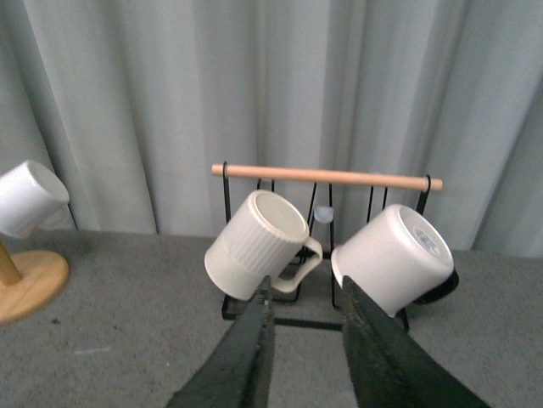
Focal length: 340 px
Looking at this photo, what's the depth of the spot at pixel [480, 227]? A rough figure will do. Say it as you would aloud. Fifty-three centimetres.
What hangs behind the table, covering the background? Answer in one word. Curtain
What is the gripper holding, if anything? The gripper isn't holding anything.
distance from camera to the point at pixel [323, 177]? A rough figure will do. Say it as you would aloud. Thirty-seven centimetres.
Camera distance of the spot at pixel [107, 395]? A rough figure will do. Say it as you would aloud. Thirty-four centimetres.
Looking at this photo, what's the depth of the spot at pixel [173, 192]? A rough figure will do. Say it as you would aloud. Fifty-three centimetres.
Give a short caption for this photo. White mugs on a grey surface
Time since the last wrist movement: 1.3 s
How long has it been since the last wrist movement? It has been 1.3 seconds since the last wrist movement.
